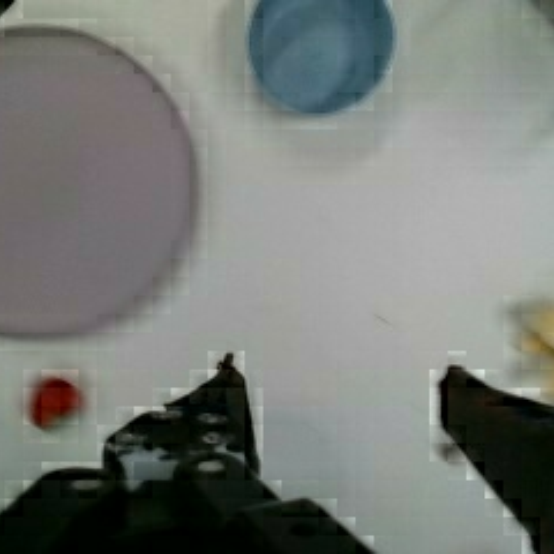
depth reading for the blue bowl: 21.1 inches.
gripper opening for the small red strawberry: 1.5 inches.
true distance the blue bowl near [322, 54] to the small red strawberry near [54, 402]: 13.0 inches.
